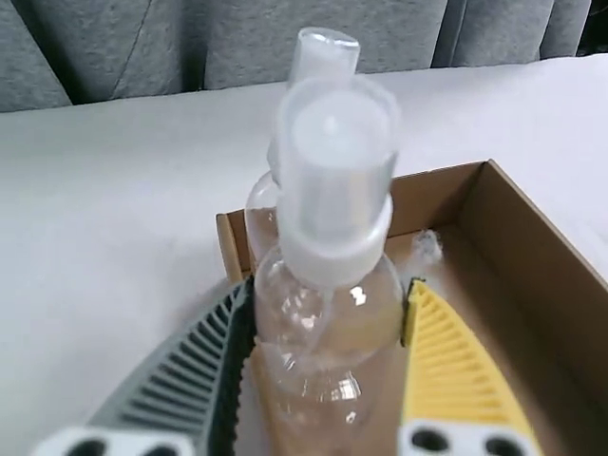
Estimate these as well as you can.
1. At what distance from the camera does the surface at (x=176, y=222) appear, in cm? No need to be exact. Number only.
30
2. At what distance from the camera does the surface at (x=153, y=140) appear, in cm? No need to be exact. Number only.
37
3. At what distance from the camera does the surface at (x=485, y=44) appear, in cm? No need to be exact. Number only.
44
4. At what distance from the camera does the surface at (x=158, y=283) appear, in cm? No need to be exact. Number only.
26
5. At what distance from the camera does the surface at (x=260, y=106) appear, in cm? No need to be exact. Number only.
39
